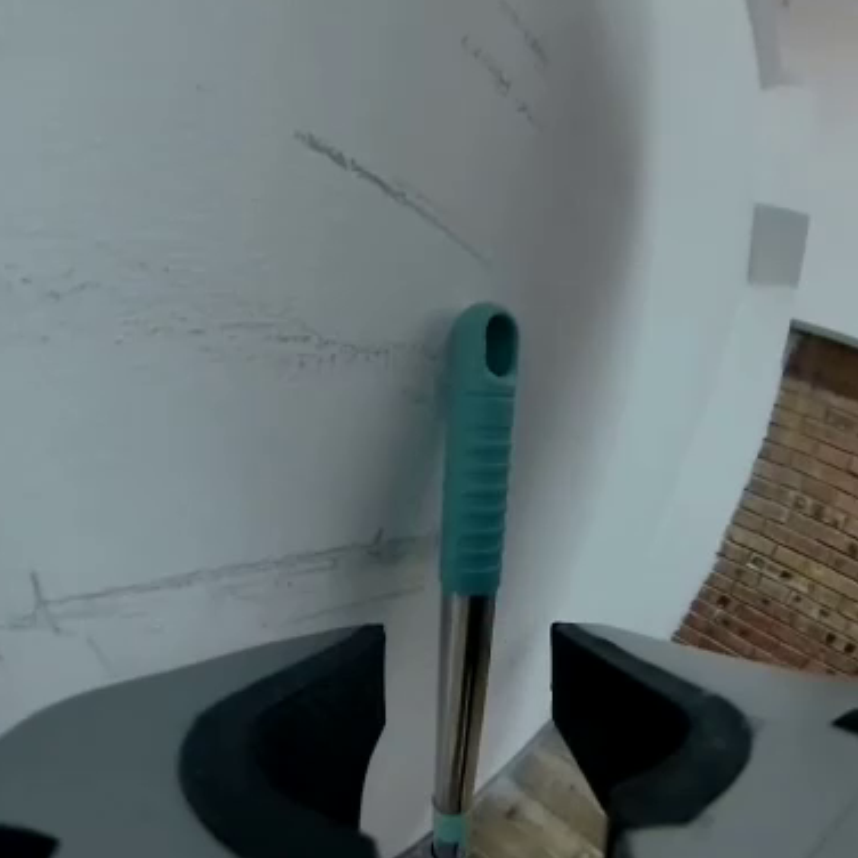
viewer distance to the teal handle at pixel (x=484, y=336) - 11 centimeters
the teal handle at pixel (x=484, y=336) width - 2 centimeters
